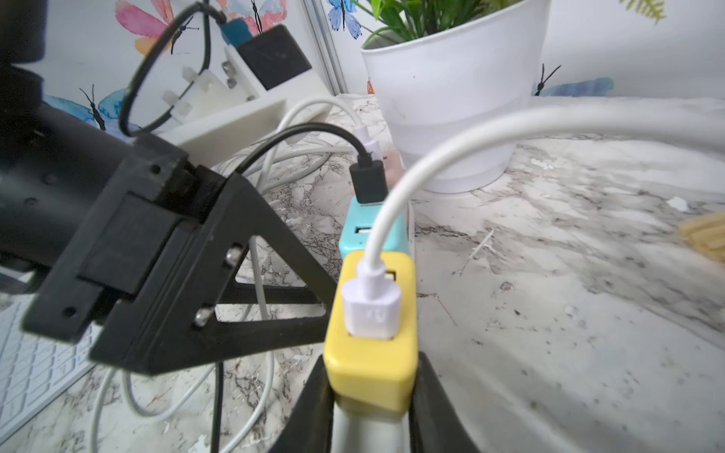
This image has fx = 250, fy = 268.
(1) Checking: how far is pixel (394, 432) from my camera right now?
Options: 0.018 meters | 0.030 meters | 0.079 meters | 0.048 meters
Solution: 0.079 meters
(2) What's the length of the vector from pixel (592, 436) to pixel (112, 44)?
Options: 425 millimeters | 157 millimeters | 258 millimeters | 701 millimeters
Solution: 701 millimeters
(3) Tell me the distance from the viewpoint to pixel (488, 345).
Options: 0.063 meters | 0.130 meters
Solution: 0.130 meters
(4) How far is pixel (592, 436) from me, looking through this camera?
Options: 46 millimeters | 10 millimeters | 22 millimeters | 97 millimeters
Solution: 97 millimeters
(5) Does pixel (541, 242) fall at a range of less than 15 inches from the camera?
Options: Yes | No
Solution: Yes
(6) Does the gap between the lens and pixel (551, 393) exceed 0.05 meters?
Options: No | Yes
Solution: Yes
